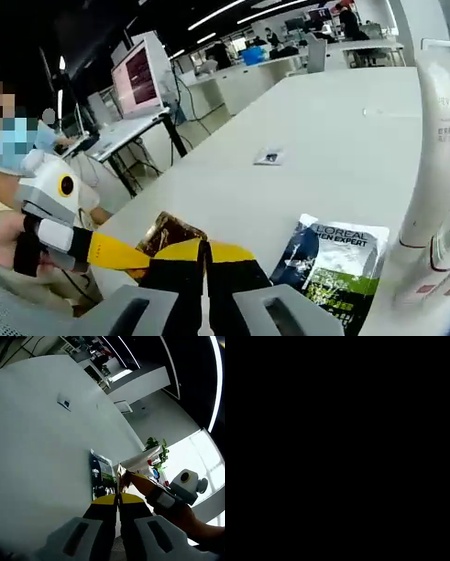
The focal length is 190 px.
Query: Which one's further back, the white table at <328, 133> or the spot at pixel <273, 105>?
Result: the spot at pixel <273, 105>
Query: The spot at pixel <283, 241> is less than 10 inches from camera, true?
Result: yes
Query: is the small brown-and-gold foil packet at <171, 233> more distant from the lens than the small card at <267, 156>
Result: no
Query: Roughly how far is the small brown-and-gold foil packet at <171, 233> from the small card at <267, 156> in the actual scene? Measure in inches.
Result: 11.5 inches
Query: which of the spot at pixel <80, 65> and the spot at pixel <298, 267> does the camera see from farther away
Result: the spot at pixel <80, 65>
Query: If I'm looking through this camera, how far away is the spot at pixel <226, 78>? Measure in inches.
Result: 103.4 inches
Query: In this picture, how far from the camera is the spot at pixel <260, 149>? Measure in inches.
Result: 16.5 inches
Query: How much distance separates the camera from the spot at pixel <137, 107>? Measure in inches.
Result: 24.3 inches
